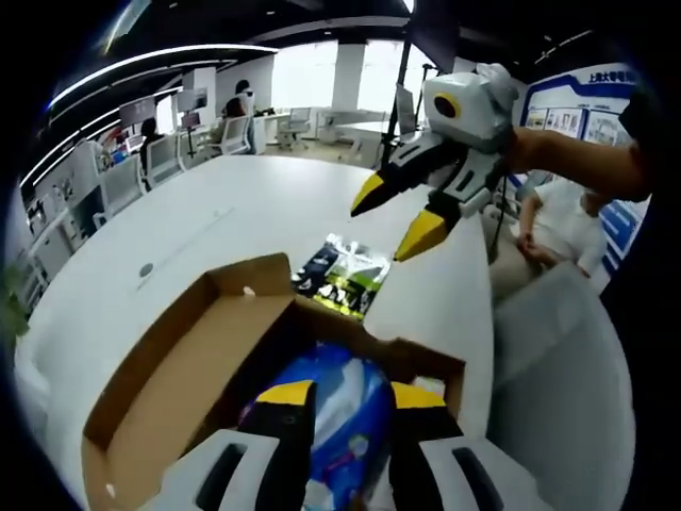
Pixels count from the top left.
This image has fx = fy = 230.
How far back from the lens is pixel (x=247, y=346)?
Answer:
150mm.
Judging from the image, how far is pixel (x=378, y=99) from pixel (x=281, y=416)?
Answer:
4639mm.
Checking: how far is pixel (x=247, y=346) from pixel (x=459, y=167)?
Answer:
227mm.
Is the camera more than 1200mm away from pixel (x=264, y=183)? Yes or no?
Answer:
No.
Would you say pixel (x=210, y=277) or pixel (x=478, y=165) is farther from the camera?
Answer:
Pixel (x=210, y=277).
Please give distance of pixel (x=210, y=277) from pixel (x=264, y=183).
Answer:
438mm.
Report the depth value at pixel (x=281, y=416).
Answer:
71mm.
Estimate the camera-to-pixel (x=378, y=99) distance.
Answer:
3184mm.
